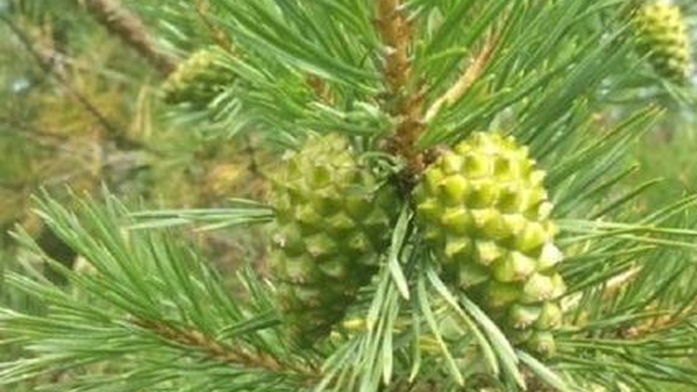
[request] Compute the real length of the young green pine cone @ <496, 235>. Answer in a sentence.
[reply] Measured along its longest side, the young green pine cone @ <496, 235> is about 4.0 cm.
